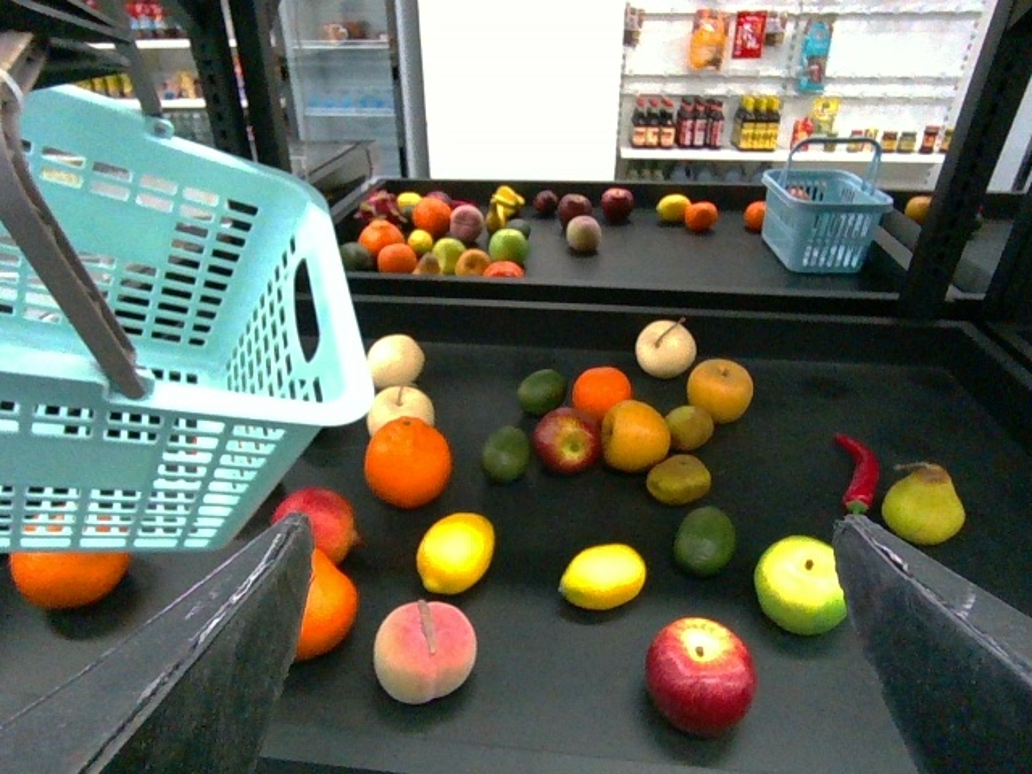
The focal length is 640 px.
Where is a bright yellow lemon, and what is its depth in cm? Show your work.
Pixel: (603, 576)
Endpoints: (560, 578), (645, 578)
Size in the image = 645 - 560 = 85 px
True size ≈ 8.3 cm
Depth = focal length · true size / size in the image = 640 · 8.3 / 85 = 62.5 cm
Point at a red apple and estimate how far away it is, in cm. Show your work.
Pixel: (700, 674)
Endpoints: (662, 713), (739, 637)
Size in the image = √((739 - 662)² + (713 - 637)²) = 108 px
True size ≈ 8.6 cm
Depth = focal length · true size / size in the image = 640 · 8.6 / 108 = 51.0 cm
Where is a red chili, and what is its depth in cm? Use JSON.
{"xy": [860, 471], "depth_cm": 79.6}
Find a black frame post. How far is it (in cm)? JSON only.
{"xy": [969, 162], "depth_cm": 97.7}
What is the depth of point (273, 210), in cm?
54.3
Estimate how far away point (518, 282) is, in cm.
123.6
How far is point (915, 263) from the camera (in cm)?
110.7
